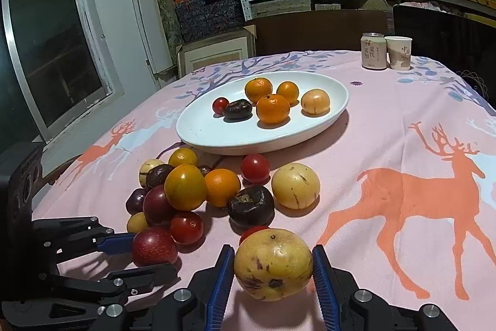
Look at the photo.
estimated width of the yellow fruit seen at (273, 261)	38 mm
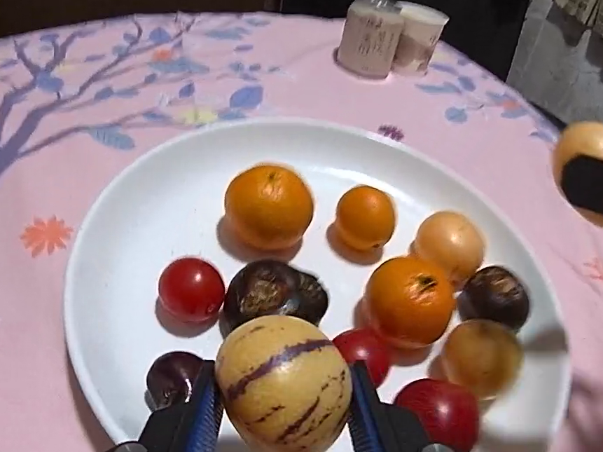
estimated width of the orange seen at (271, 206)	43 mm
